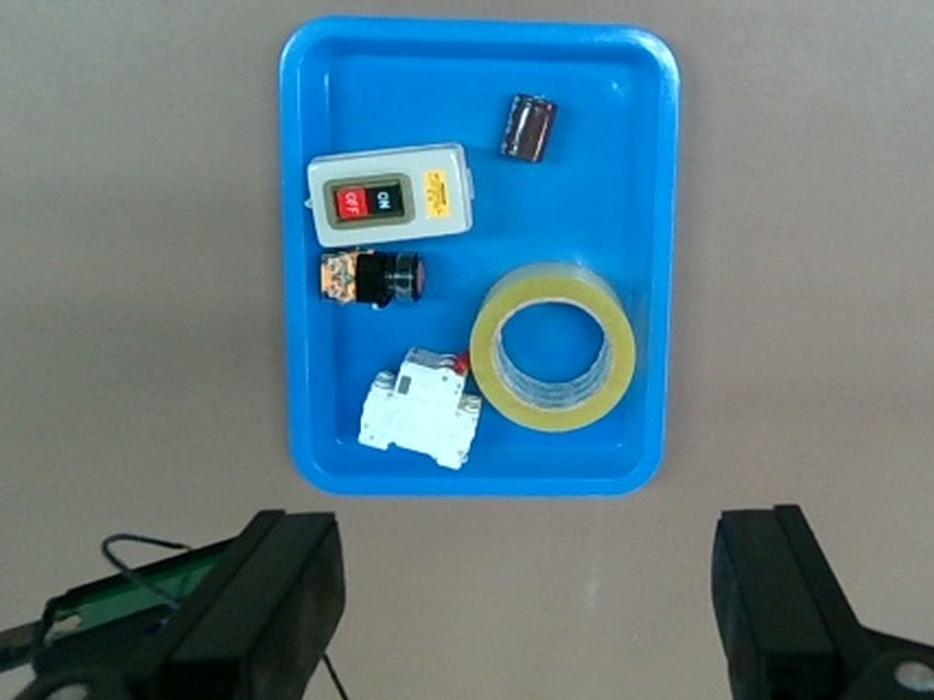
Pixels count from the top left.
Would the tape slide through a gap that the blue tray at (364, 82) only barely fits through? Yes.
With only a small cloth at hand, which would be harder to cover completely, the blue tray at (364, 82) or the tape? The blue tray.
